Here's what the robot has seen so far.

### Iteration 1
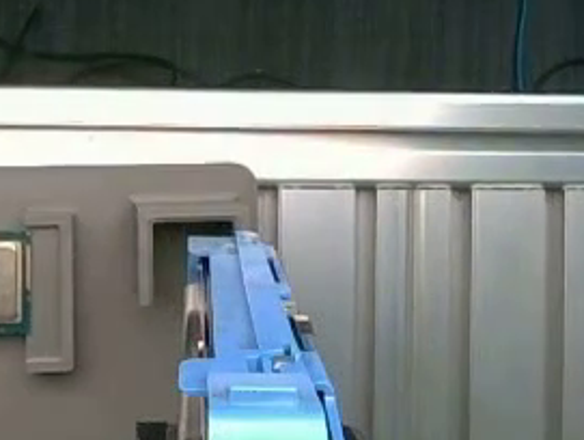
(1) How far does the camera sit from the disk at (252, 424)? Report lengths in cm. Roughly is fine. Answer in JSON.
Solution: {"answer_cm": 12}

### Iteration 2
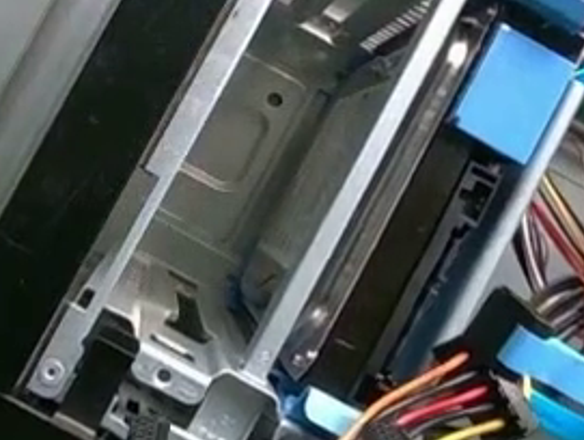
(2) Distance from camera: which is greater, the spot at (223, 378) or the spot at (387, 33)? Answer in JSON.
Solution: {"answer": "spot at (387, 33)"}
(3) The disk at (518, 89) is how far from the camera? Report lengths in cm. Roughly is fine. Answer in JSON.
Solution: {"answer_cm": 20}
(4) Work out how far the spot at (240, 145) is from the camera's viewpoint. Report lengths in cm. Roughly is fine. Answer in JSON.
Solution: {"answer_cm": 35}
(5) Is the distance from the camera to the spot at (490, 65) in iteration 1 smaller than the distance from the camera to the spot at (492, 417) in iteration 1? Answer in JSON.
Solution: {"answer": false}
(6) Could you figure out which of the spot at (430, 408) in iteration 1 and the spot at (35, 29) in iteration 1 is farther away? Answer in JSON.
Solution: {"answer": "spot at (35, 29) in iteration 1"}
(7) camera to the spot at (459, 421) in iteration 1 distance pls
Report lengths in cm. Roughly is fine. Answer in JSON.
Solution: {"answer_cm": 36}
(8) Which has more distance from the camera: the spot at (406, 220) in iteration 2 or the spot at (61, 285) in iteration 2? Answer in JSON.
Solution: {"answer": "spot at (406, 220) in iteration 2"}
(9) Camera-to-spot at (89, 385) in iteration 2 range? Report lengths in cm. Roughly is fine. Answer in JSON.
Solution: {"answer_cm": 18}
